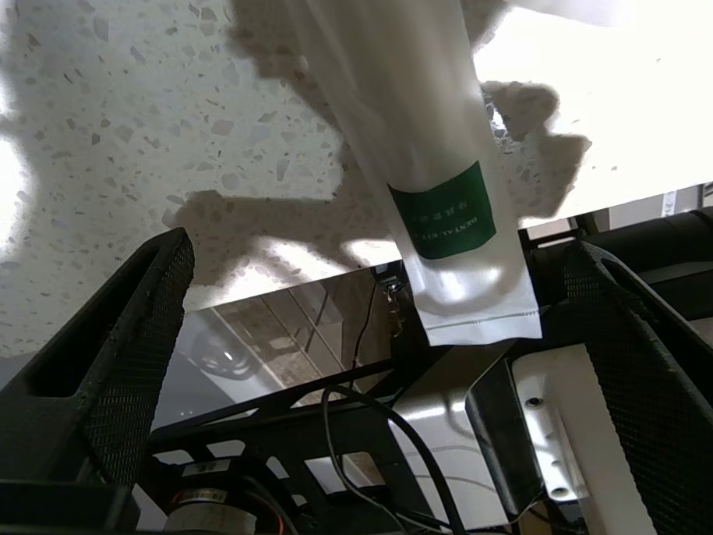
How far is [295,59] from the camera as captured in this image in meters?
0.123

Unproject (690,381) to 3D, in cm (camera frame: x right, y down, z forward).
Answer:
(5.9, 2.0, 9.1)

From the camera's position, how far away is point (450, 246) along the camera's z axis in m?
0.146

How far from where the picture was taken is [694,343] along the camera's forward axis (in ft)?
0.327

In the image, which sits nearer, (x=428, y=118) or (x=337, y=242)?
(x=428, y=118)

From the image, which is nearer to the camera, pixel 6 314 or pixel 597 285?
pixel 597 285

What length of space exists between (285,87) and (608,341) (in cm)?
9.7

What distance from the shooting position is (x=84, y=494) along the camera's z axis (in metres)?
0.067

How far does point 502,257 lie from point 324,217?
0.182 ft

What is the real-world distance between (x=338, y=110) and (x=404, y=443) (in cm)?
27.4

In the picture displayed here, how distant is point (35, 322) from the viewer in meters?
0.200

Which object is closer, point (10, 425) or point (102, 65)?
point (10, 425)

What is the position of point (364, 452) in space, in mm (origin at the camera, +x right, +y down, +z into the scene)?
(5, 135, 368)

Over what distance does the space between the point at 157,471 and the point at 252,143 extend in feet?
1.215

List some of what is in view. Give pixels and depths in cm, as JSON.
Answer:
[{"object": "long toothbrush pack", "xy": [431, 147], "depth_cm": 11.8}, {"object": "speckled counter", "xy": [111, 131], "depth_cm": 13.6}]

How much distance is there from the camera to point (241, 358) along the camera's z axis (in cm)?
69.4

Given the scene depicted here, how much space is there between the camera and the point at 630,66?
123mm

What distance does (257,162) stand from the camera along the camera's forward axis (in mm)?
143
